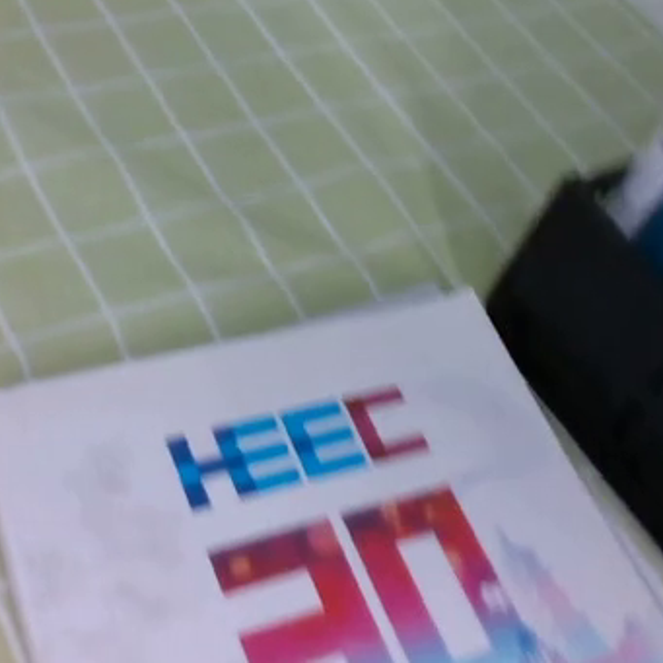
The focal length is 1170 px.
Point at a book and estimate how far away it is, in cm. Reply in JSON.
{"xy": [339, 488], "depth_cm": 43.5}
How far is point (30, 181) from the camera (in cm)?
52.9
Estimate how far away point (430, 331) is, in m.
0.50
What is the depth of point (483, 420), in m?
0.47
